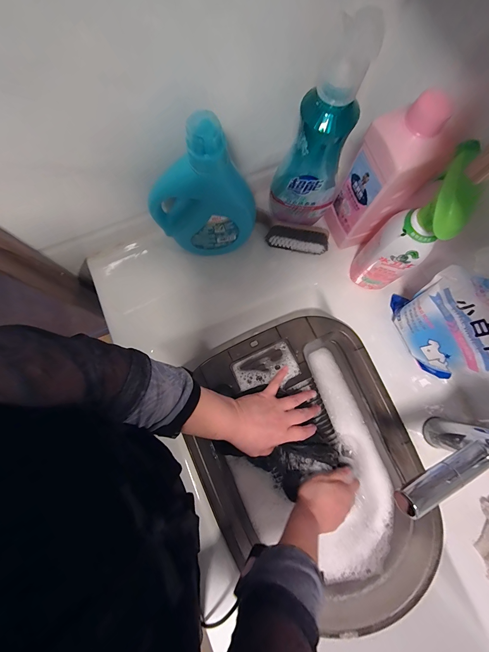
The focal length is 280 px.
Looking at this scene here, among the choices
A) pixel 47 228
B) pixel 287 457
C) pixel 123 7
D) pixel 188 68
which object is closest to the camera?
pixel 123 7

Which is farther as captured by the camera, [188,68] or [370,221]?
[370,221]

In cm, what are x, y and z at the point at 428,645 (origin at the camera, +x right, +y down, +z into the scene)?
(28.4, 49.2, 43.5)

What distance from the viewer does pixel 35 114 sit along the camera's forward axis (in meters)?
0.28

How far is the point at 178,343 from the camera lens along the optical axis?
495 millimetres

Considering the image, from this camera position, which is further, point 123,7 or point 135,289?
point 135,289

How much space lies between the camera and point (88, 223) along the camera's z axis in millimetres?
448

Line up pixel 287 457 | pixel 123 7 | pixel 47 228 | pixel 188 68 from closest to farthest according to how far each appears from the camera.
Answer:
pixel 123 7 → pixel 188 68 → pixel 47 228 → pixel 287 457

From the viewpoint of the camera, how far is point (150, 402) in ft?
1.07

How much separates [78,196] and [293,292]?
35.9cm

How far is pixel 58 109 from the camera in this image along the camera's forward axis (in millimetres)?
284

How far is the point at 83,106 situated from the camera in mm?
291

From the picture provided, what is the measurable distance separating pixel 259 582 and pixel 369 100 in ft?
2.16

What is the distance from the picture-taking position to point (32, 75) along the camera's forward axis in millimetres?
250

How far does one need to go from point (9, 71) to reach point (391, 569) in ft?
2.58

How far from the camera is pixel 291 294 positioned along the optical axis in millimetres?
514

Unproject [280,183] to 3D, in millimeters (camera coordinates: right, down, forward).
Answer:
(55, -218, 431)

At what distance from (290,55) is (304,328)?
36.4 centimetres

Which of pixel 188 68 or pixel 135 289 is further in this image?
pixel 135 289

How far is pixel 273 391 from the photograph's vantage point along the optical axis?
1.504 feet

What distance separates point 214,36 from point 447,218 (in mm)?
309

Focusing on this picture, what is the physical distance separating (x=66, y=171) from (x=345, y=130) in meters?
0.34

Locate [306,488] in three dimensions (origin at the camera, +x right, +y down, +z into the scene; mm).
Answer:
(100, 262, 455)
